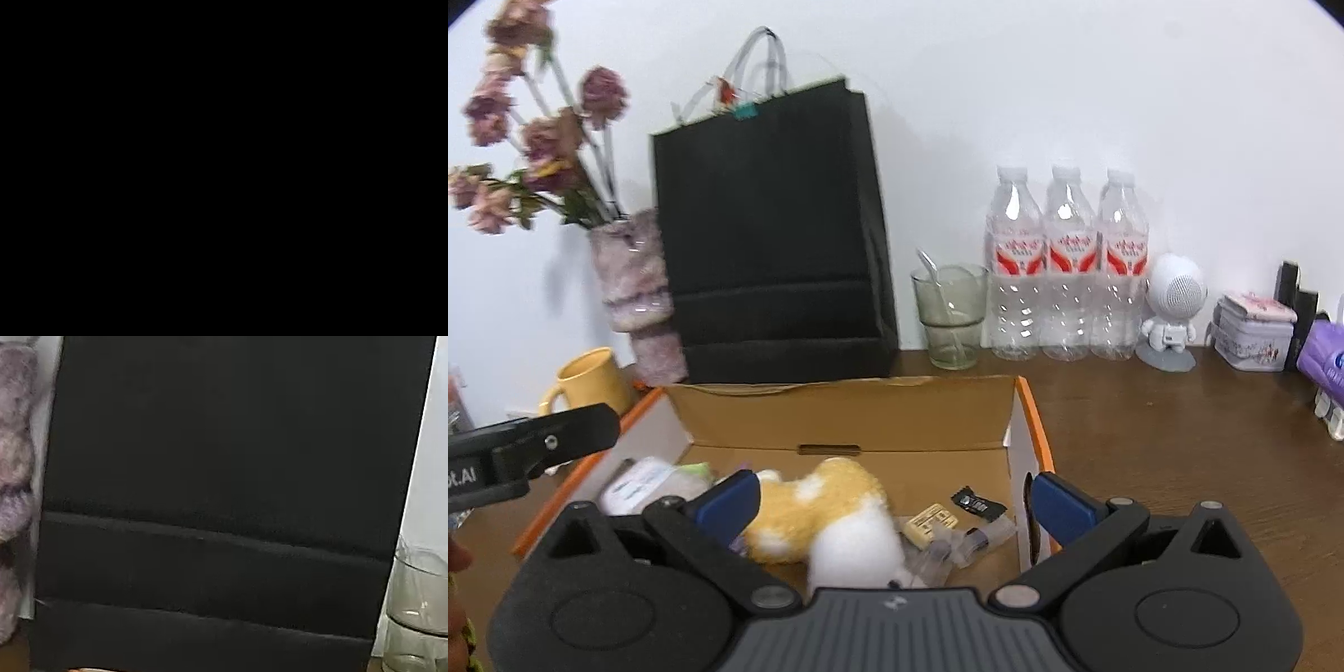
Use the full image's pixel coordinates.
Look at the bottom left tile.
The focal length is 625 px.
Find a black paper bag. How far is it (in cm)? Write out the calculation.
Pixel: (235, 457)
Endpoints: (45, 449), (406, 501)
Size in pixels = √((406 - 45)² + (501 - 449)²) = 365 px
Physical size ≈ 25.5 cm
Depth = focal length × physical size / size in pixels = 625 × 25.5 / 365 = 43.7 cm
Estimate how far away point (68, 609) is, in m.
0.44
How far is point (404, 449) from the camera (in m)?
0.42
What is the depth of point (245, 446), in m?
0.42
